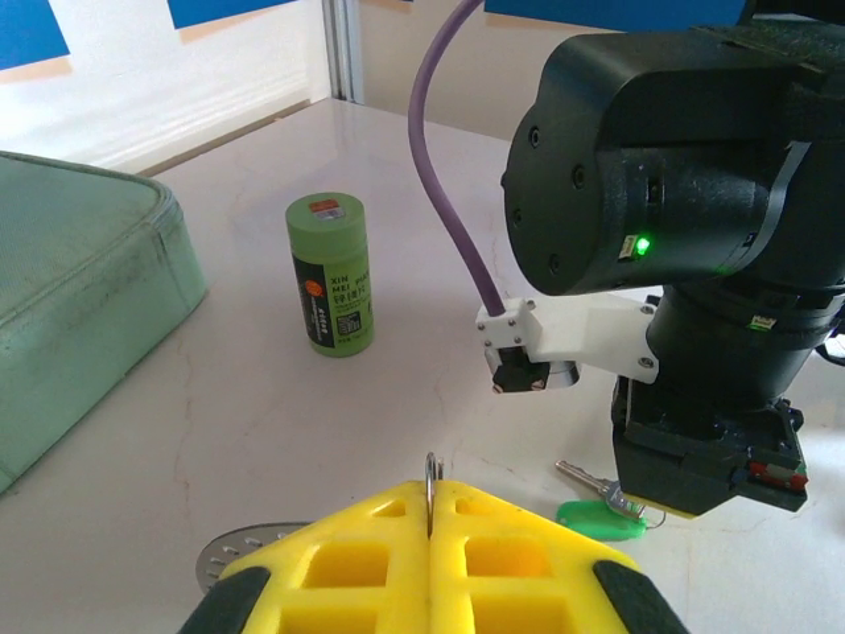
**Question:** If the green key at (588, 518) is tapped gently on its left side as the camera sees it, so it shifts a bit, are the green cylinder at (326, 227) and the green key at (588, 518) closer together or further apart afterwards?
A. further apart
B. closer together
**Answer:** A.

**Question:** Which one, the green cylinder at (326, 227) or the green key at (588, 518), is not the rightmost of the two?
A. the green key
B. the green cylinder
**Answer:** B.

